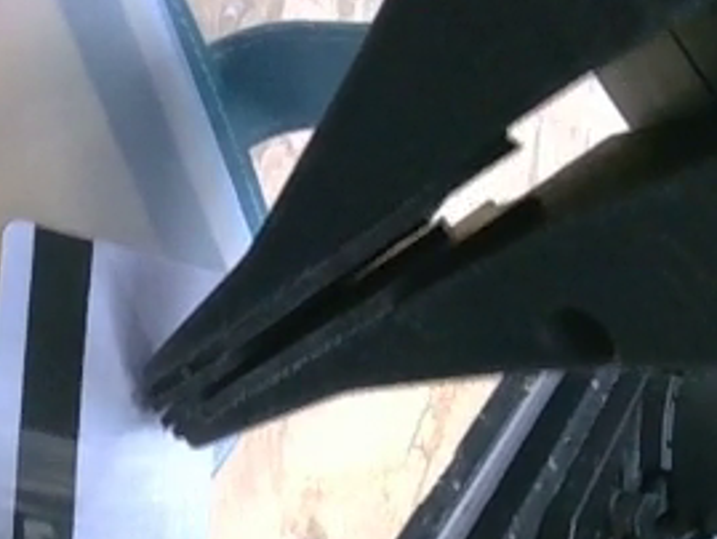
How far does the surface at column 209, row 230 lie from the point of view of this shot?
About 20.1 cm.
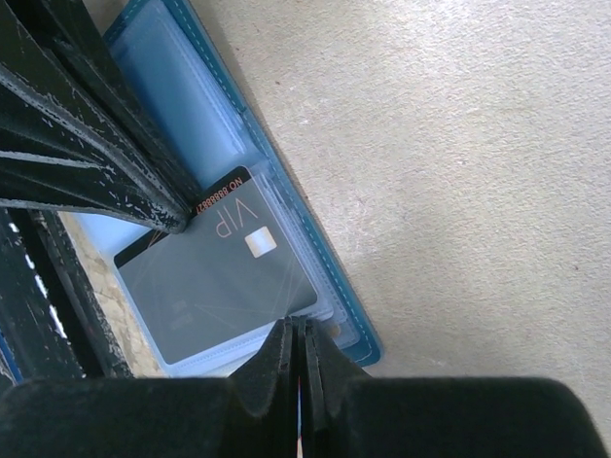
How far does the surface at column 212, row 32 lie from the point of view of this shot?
About 15.2 cm.
